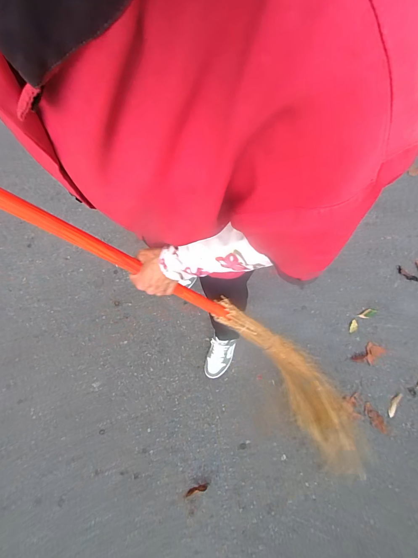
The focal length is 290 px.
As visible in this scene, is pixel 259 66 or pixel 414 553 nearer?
pixel 259 66

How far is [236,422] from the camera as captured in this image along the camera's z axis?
1084 mm

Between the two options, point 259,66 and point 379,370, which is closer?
point 259,66

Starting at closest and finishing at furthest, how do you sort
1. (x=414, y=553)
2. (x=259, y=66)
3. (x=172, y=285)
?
(x=259, y=66) < (x=172, y=285) < (x=414, y=553)

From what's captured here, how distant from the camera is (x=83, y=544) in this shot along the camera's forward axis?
97.9 centimetres

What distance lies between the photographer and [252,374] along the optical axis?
1.131m

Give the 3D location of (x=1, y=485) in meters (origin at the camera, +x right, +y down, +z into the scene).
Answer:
(-0.736, 0.731, 1.020)

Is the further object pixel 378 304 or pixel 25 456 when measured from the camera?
pixel 378 304

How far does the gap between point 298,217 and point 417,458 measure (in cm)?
132.6

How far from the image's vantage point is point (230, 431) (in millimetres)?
1077

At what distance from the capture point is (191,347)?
1.155 meters

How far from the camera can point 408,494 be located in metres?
1.017

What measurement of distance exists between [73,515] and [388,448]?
3.770ft

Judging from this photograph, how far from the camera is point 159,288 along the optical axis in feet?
1.743

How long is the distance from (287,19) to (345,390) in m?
1.237

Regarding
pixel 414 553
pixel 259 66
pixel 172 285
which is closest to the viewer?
pixel 259 66

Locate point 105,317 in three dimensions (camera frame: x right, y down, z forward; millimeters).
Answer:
(-418, 158, 1168)

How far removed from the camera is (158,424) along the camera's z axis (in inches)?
42.49

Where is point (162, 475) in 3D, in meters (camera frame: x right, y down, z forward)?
(-0.167, 0.706, 1.038)

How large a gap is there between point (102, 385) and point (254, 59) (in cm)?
119.1

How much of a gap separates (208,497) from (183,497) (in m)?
0.089

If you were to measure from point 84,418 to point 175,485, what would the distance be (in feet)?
1.353

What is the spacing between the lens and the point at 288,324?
3.865ft
